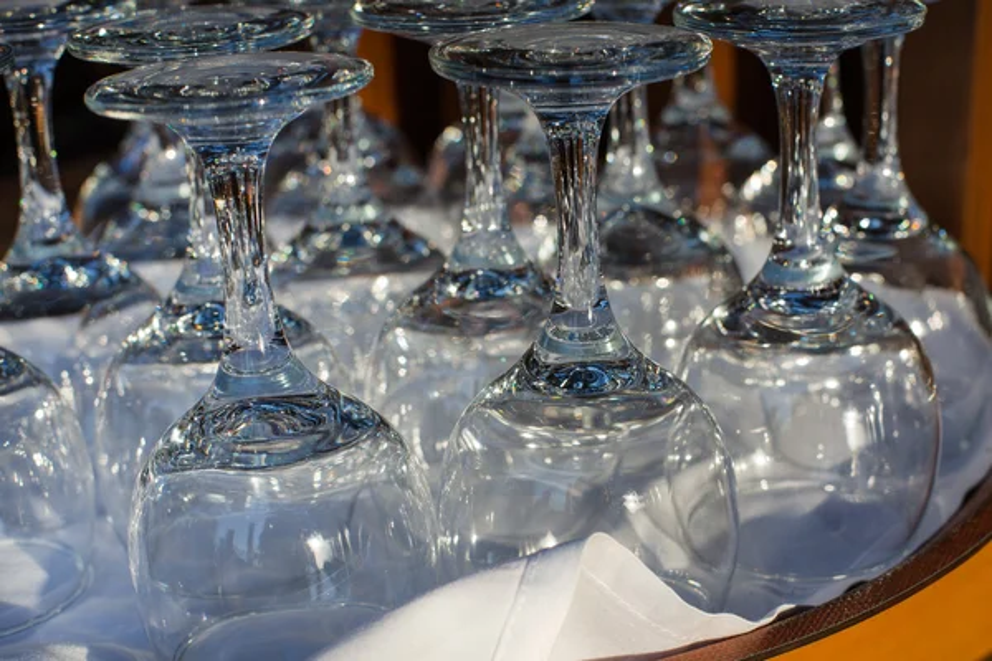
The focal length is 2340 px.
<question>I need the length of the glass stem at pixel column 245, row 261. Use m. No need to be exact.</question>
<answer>0.06 m</answer>
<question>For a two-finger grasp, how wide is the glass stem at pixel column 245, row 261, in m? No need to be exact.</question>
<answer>0.01 m</answer>
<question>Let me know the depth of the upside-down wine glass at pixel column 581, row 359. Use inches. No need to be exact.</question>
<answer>23 in</answer>
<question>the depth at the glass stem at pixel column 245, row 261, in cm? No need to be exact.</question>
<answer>57 cm</answer>
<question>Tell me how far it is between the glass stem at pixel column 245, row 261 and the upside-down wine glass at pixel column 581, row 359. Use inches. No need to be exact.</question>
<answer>3 in</answer>
